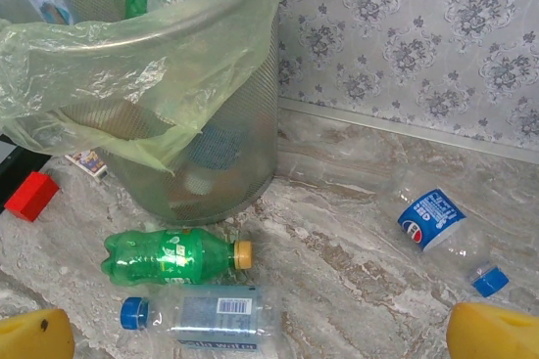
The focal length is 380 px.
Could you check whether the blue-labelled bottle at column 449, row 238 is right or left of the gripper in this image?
right
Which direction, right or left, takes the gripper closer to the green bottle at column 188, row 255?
left
